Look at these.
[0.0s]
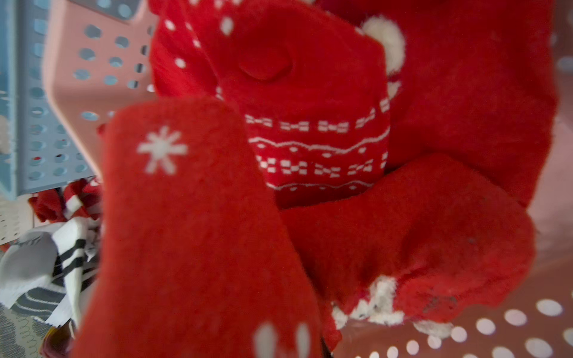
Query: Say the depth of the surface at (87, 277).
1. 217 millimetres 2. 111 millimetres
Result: 1. 217 millimetres
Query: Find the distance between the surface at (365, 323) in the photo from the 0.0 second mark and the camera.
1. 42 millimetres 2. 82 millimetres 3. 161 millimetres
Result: 3. 161 millimetres
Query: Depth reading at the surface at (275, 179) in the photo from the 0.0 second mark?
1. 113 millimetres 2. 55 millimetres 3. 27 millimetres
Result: 1. 113 millimetres
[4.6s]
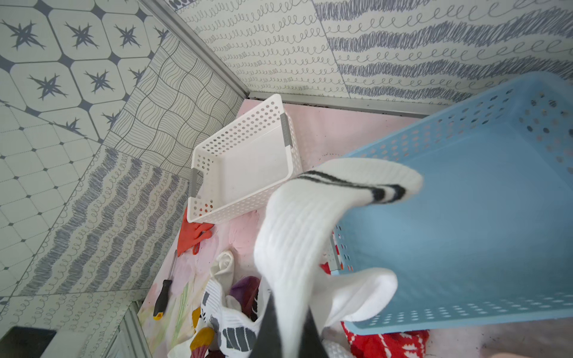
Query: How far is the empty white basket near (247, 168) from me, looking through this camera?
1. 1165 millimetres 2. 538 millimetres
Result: 2. 538 millimetres
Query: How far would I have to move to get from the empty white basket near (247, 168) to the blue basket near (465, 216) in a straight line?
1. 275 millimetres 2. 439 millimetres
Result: 2. 439 millimetres
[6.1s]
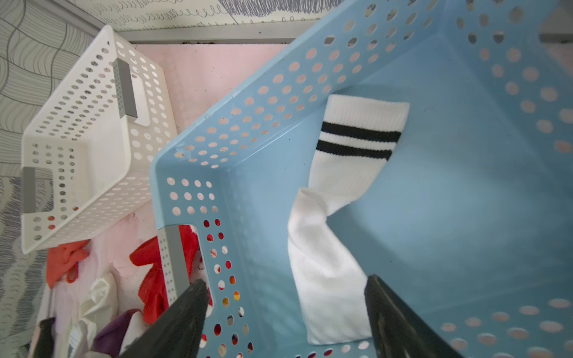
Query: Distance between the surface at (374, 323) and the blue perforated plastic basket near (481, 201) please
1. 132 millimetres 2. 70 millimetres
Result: 1. 132 millimetres
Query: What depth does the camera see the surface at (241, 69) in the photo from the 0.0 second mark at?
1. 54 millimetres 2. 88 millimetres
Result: 2. 88 millimetres
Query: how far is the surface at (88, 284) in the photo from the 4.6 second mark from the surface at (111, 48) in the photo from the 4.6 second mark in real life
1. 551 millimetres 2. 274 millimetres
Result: 1. 551 millimetres
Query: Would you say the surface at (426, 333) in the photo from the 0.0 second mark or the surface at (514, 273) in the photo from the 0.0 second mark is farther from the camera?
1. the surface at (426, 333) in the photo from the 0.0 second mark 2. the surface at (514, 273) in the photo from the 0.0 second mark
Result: 1. the surface at (426, 333) in the photo from the 0.0 second mark
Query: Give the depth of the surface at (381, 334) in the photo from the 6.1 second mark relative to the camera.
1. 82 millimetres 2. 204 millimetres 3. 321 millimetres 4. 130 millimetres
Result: 1. 82 millimetres
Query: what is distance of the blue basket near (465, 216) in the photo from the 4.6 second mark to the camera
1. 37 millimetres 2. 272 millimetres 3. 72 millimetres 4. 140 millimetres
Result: 2. 272 millimetres
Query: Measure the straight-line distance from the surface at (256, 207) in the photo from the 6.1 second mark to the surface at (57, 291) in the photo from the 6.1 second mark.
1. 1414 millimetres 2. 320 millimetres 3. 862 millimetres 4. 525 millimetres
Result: 4. 525 millimetres
